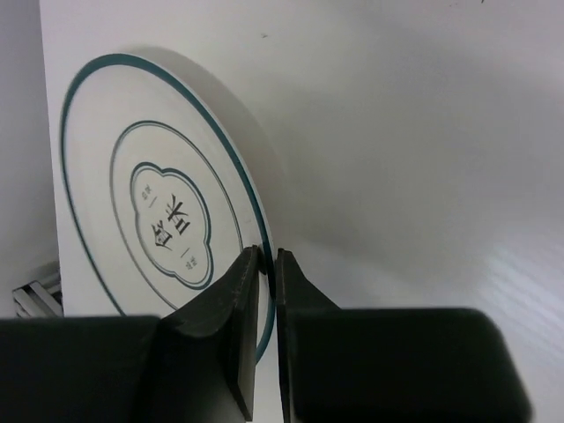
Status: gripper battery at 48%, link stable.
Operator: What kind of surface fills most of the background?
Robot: A plain, smooth white surface
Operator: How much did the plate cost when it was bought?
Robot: The photo can't show what the plate cost, so I can't tell.
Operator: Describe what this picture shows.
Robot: A black gripper is at the edge of a white plate with a dark teal rim and a central emblem of dark characters, over a plain white surface.
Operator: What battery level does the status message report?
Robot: The battery level is reported as 48%.
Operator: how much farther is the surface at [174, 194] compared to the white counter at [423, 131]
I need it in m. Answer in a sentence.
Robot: The surface at [174, 194] is 0.076 meters farther back.
